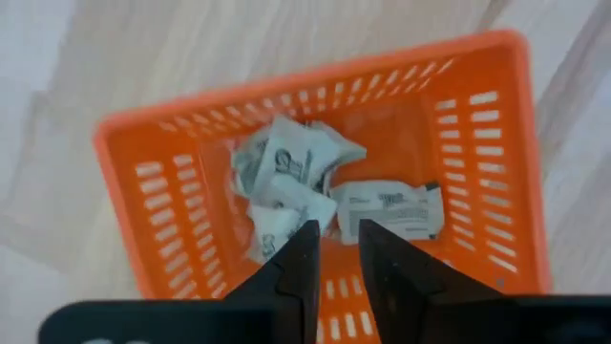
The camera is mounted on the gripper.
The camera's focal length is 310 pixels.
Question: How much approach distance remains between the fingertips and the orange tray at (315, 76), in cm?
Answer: 1.5

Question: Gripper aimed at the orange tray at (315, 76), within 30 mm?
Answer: No

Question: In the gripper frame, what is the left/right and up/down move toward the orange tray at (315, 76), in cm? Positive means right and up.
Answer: -0.8, 5.1

